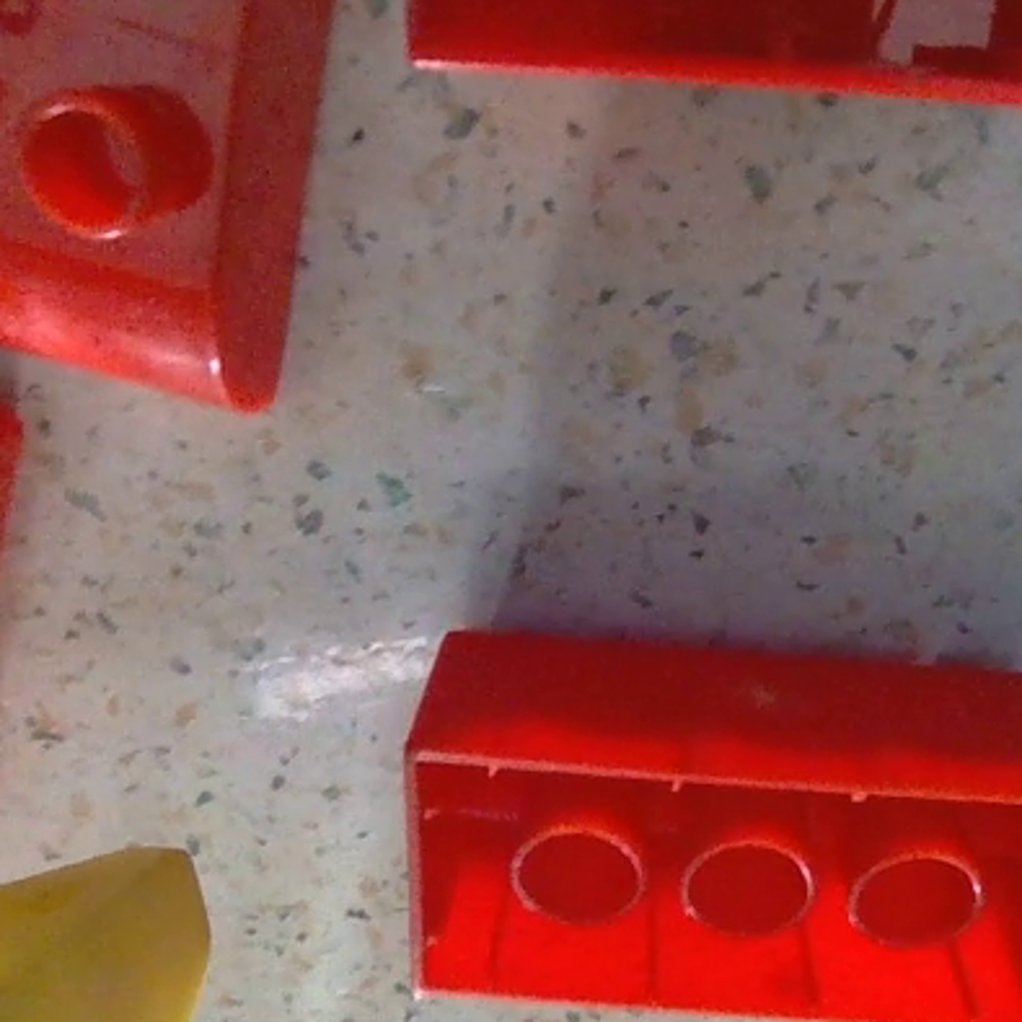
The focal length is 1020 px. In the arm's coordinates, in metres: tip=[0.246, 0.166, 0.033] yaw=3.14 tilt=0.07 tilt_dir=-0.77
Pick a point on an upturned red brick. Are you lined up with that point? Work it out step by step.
Upturned red brick: at (751, 855)
Where the gripper would land: (641, 866)
Gap right in the picture ~ 0.011 m
Gap up in the picture ~ -0.001 m
Picture right, in the arm's axes = (cos(yaw), sin(yaw)) = (cos(3.14), sin(3.14)) = (-1.000, 0.002)
Picture up, in the arm's axes = (-sin(yaw), cos(yaw)) = (-0.002, -1.000)
Move = gap right * picture right + gap up * picture up = 0.011 * (-1.000, 0.002) + (-0.001) * (-0.002, -1.000) = (-0.011, 0.001) m
Target = tip + move = (0.246, 0.166) + (-0.011, 0.001) = (0.235, 0.167) m
Distance to move = sqrt((-0.011)**2 + 0.001**2) = 0.011 m
Lined up (within 0.02 m)? 0.011 < 0.02, so yes
